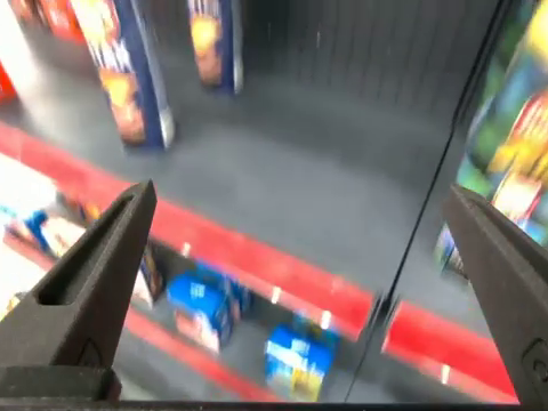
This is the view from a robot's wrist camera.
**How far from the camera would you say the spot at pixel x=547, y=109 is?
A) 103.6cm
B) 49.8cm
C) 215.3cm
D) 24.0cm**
D) 24.0cm

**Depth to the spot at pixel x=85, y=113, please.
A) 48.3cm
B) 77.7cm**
A) 48.3cm

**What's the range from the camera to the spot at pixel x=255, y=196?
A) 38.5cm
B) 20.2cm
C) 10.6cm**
A) 38.5cm

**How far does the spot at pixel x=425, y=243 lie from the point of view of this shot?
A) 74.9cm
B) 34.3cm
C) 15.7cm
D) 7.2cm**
B) 34.3cm

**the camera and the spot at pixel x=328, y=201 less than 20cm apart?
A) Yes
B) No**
B) No

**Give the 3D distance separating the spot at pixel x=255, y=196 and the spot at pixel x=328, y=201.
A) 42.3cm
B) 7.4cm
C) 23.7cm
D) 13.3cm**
B) 7.4cm

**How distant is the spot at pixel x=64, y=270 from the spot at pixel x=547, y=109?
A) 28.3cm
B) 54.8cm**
A) 28.3cm

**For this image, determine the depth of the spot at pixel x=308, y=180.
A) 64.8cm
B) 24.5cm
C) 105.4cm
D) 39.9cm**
D) 39.9cm

